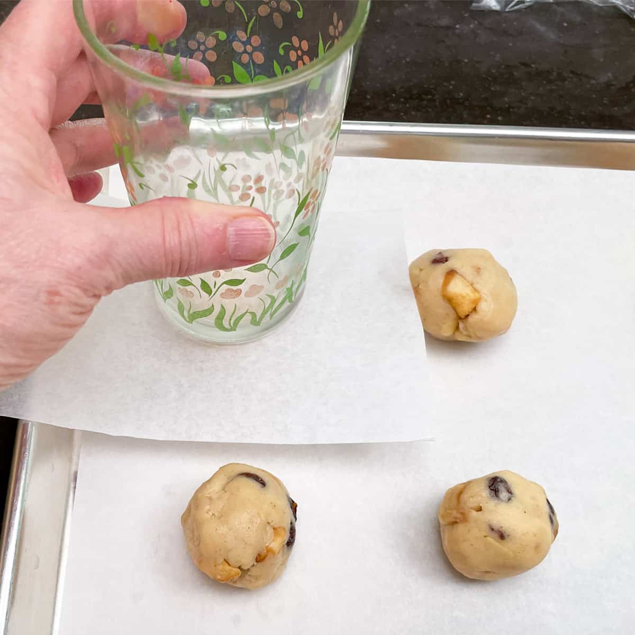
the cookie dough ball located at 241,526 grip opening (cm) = 4
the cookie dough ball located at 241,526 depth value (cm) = 35
